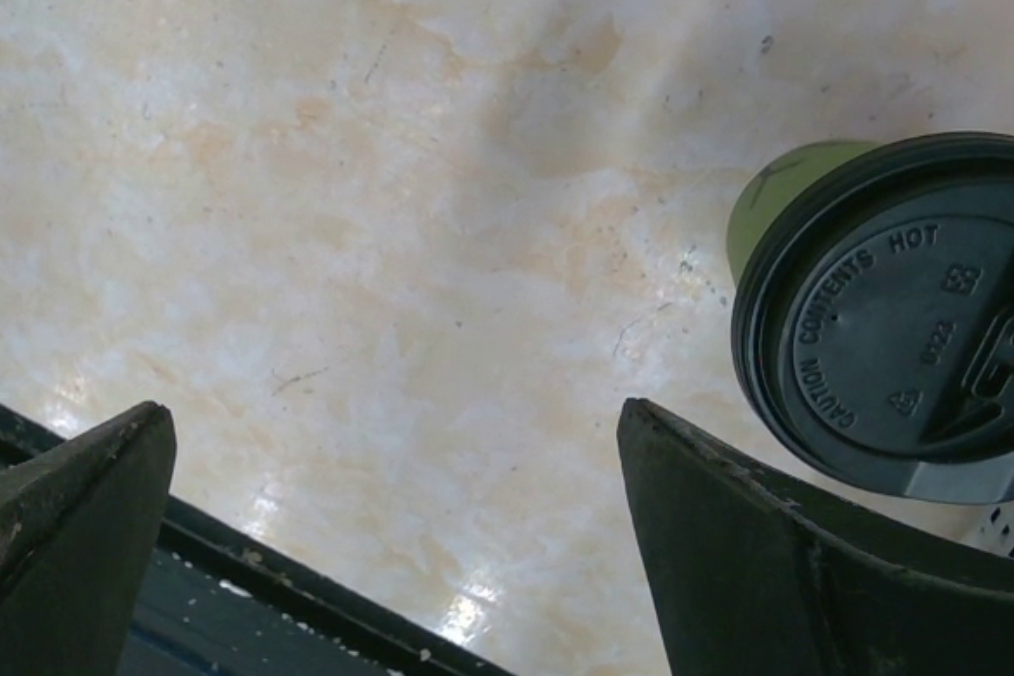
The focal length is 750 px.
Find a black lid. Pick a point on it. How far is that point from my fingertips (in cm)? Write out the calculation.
Where the fingertips would meet: pixel (395, 415), depth ≈ 14.9 cm
Black lid: pixel (943, 313), depth ≈ 16.8 cm
Forward = object depth − fingertip depth = 16.8 − 14.9 = 1.9 cm
Right of the fingertips ≈ 12.3 cm
Down from the fingertips ≈ -2.0 cm
Straight-line distance = √(forward² + right² + down²) = √(1.9² + 12.3² + (-2.0)²) = 12.6 cm
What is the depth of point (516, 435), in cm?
33.1
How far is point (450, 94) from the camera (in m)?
0.287
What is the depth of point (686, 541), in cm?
11.4
